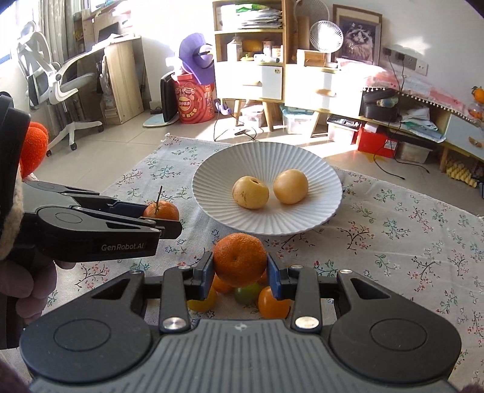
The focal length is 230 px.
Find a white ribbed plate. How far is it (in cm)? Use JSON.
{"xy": [261, 160], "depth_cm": 37.3}
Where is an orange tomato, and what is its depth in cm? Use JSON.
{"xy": [271, 309], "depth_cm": 19.2}
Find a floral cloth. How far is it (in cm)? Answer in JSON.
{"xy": [420, 246], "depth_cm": 24.6}
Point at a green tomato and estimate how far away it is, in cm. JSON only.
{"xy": [247, 295], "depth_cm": 21.0}
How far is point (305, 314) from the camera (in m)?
0.06
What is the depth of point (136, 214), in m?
0.21
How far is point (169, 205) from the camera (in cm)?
21.6
